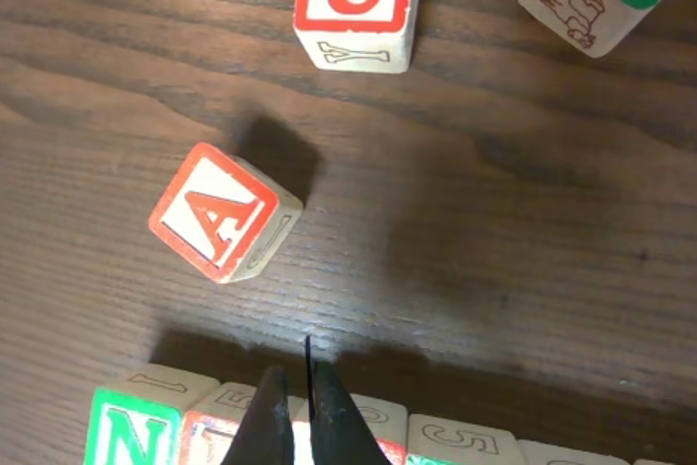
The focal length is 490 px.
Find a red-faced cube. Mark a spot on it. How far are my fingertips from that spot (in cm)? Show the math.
Where the fingertips would meet: pixel (288, 411), depth ≈ 9.5 cm
Red-faced cube: pixel (355, 6), depth ≈ 12.6 cm
Ahead = object depth - fingertip depth = 12.6 - 9.5 = 3.1 cm
Right of the fingertips ≈ 1.8 cm
Down from the fingertips ≈ -9.4 cm
Distance = sqrt(ahead^2 + right^2 + down^2) = sqrt(3.1^2 + 1.8^2 + (-9.4)^2) = 10.1 cm
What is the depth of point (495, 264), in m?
0.14
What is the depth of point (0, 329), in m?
0.19
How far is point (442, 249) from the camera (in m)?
0.15
